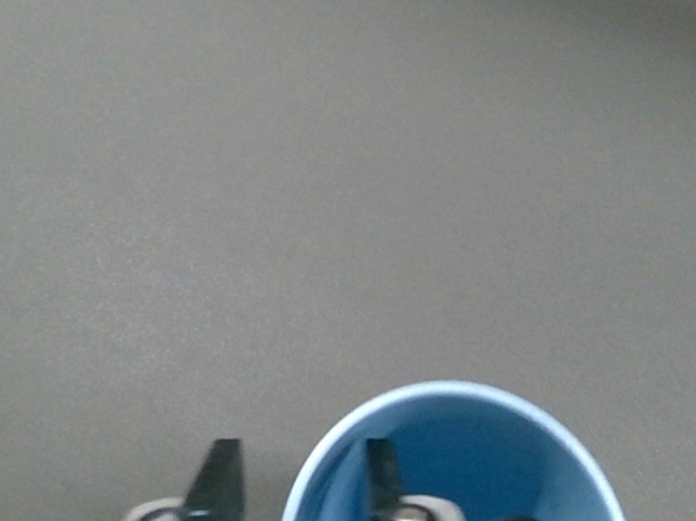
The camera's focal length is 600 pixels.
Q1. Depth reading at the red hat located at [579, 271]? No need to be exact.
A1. not found

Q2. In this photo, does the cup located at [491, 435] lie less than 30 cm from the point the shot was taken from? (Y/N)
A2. Y

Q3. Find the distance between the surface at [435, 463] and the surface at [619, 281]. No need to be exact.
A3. 14 cm

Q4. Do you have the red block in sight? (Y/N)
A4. N

